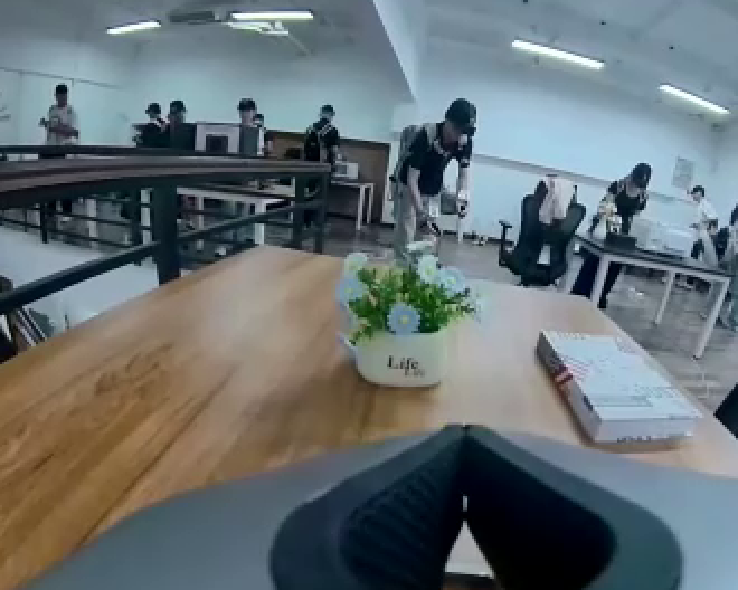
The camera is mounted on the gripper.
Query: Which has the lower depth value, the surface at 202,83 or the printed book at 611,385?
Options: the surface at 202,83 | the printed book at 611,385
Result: the printed book at 611,385
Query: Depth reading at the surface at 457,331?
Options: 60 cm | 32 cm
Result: 60 cm
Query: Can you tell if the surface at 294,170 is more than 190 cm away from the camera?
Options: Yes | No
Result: No
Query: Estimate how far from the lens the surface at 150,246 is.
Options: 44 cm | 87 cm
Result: 87 cm
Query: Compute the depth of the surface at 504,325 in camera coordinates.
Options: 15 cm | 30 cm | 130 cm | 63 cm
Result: 63 cm
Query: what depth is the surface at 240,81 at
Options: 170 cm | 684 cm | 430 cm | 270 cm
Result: 430 cm
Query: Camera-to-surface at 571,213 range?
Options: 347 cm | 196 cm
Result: 196 cm
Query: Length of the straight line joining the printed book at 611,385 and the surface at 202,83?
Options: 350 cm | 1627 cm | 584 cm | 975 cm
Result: 584 cm
